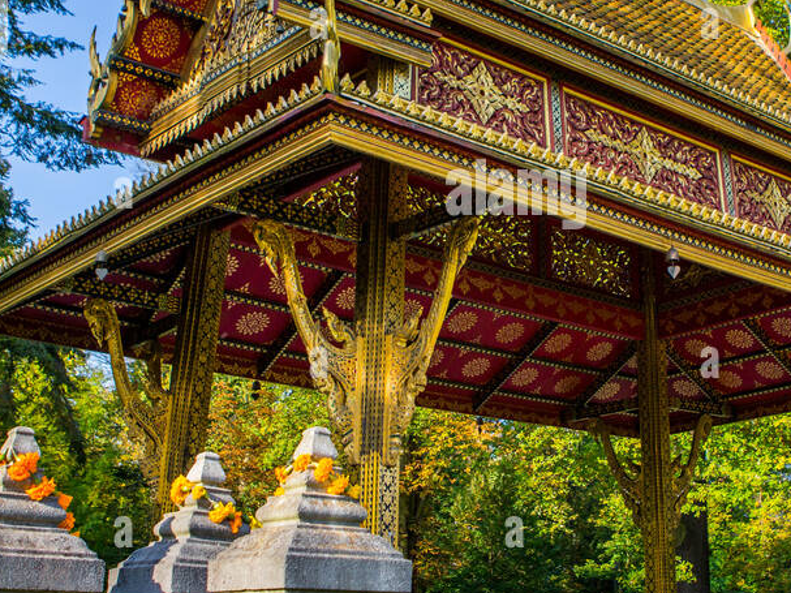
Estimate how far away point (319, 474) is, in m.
4.45
